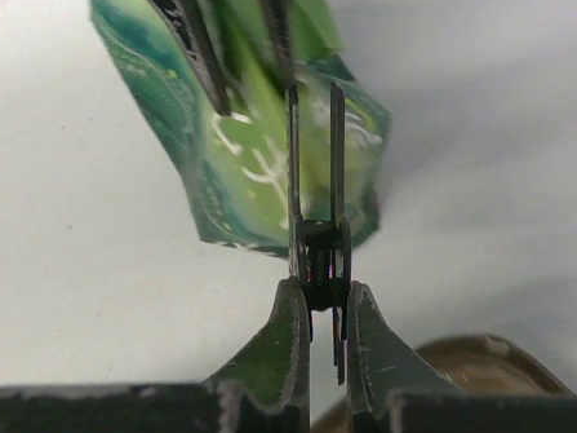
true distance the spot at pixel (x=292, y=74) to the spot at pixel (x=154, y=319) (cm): 26.1
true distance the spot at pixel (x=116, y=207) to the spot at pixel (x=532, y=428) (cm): 40.0
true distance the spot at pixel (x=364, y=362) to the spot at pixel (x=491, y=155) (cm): 31.0
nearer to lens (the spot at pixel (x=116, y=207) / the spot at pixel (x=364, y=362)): spot at pixel (x=364, y=362)
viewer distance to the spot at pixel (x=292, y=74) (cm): 17.9
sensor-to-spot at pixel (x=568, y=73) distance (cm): 35.7
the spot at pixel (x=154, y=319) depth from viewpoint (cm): 38.3
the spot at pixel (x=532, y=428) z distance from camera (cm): 3.1
